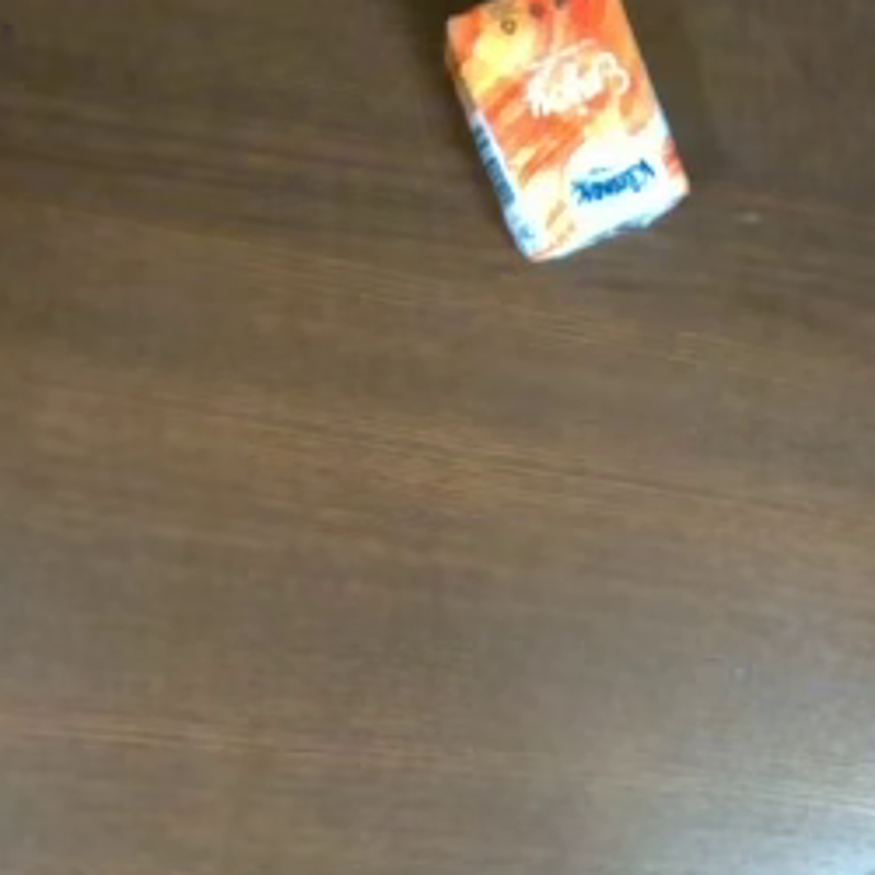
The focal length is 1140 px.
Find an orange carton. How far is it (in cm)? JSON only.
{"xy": [547, 61], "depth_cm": 33.9}
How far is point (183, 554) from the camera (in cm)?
36.9
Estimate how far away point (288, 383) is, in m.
0.367
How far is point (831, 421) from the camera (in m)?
0.397
